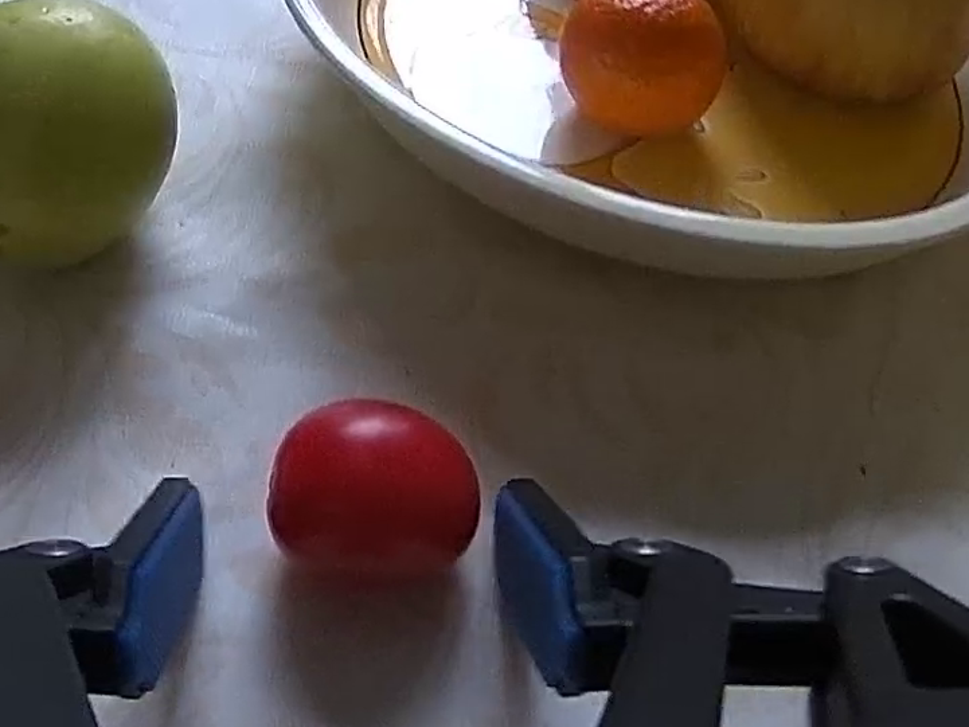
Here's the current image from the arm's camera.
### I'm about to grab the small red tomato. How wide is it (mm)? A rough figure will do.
32 mm

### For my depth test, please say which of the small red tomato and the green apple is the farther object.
the green apple

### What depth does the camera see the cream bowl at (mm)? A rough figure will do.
175 mm

